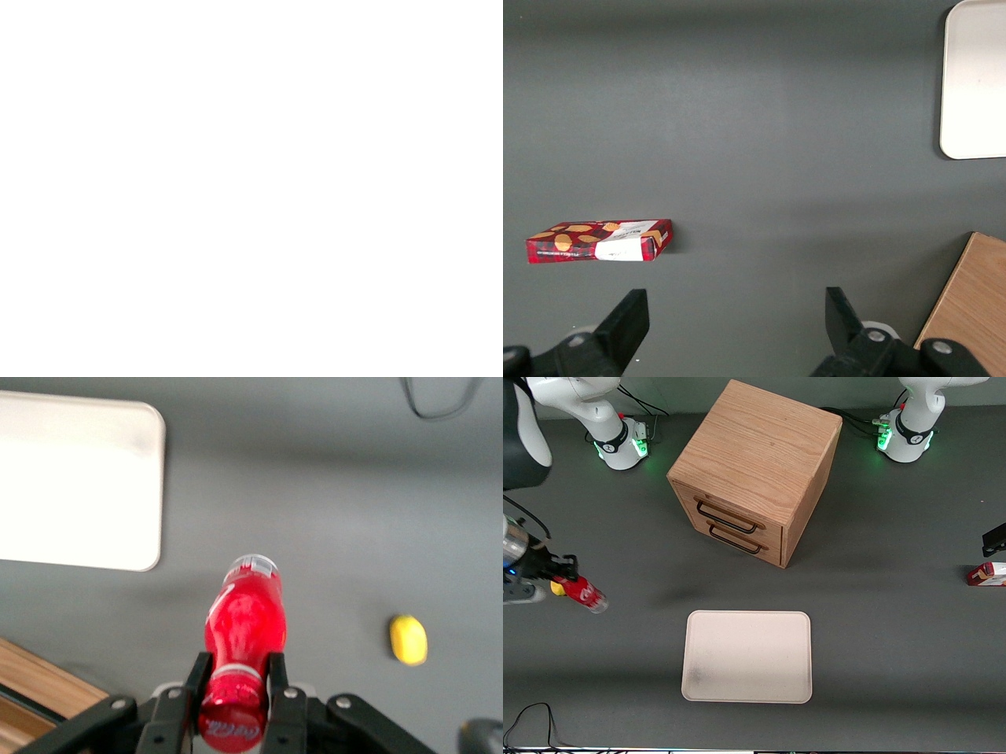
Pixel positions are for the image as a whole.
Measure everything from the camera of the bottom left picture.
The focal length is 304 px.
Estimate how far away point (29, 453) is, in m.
0.48
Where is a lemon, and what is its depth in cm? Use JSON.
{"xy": [409, 640], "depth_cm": 48.8}
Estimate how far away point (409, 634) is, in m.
0.49
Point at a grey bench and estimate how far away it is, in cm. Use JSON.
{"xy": [330, 503], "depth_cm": 49.5}
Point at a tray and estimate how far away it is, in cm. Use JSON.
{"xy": [79, 487], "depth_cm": 49.0}
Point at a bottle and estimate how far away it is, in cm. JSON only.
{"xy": [244, 637], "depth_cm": 14.4}
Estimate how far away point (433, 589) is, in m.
0.52
